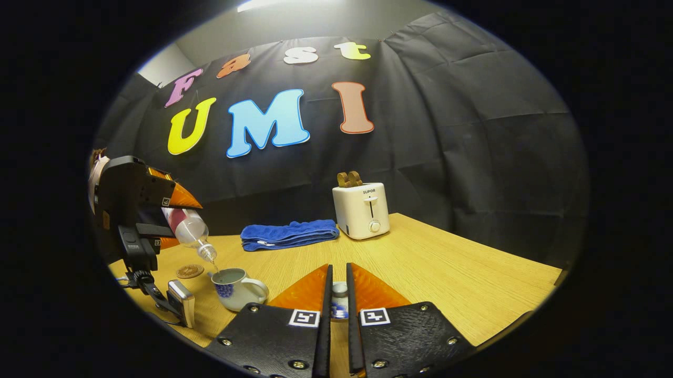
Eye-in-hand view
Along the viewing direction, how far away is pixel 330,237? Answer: Pixel 330,237 sits about 49.8 centimetres away.
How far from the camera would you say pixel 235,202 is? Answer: The depth is 61.9 centimetres.
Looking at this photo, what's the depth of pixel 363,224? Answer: Approximately 44.2 centimetres.
